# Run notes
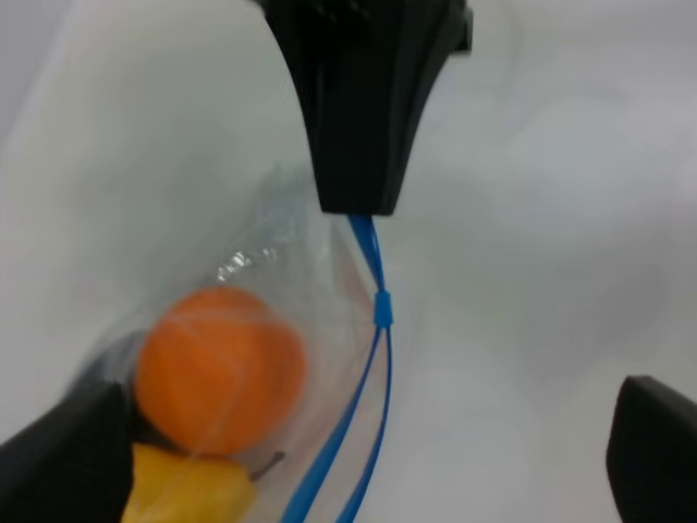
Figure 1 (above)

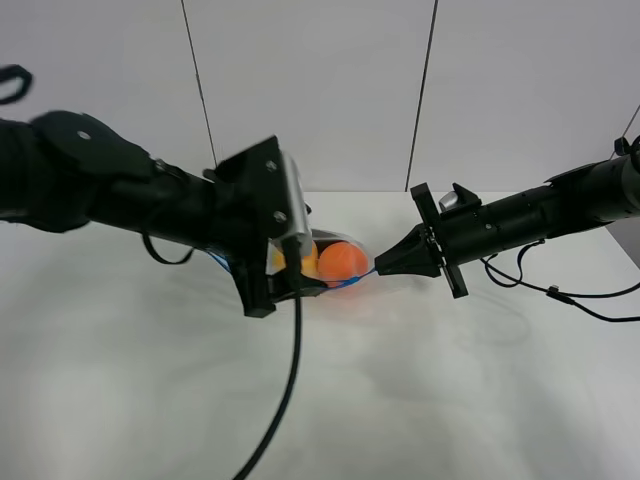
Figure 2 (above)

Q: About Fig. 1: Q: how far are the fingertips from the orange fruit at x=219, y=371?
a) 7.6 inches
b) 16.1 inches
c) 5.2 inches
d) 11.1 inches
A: a
